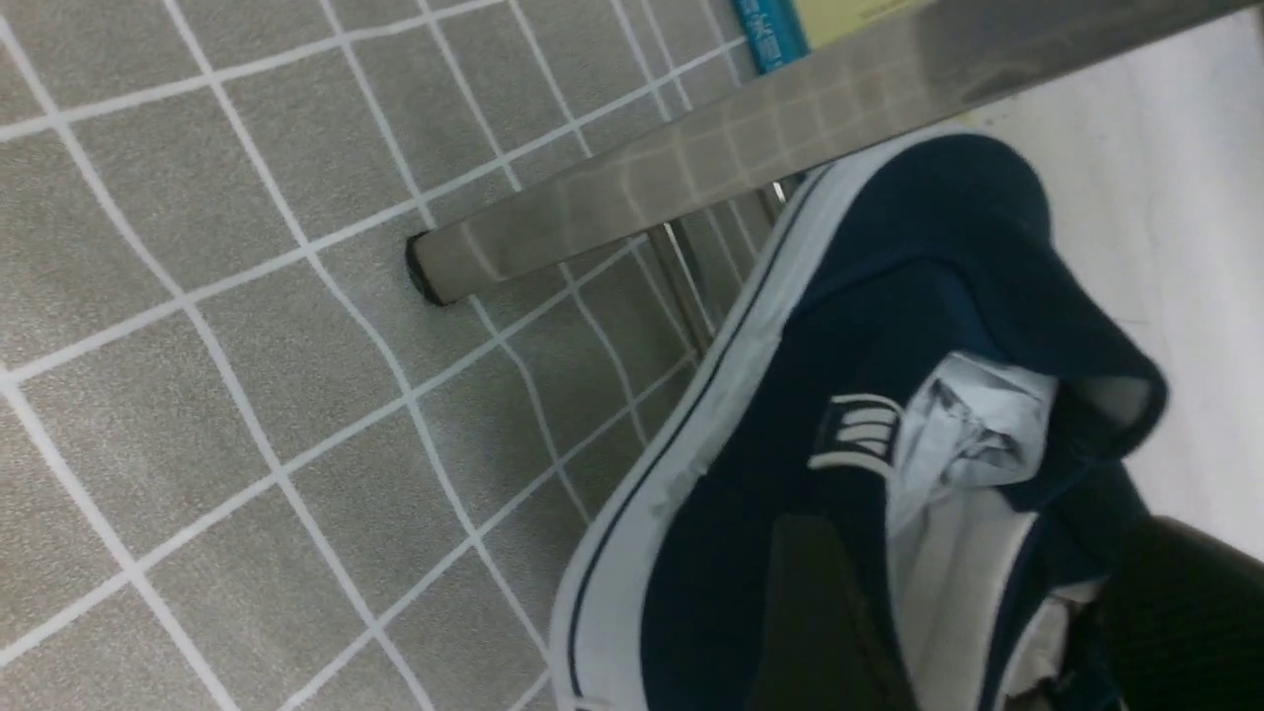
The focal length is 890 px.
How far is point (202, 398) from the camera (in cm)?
21.0
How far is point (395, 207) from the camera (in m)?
0.258
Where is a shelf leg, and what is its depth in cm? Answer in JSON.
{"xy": [692, 187], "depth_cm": 18.9}
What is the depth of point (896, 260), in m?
0.229
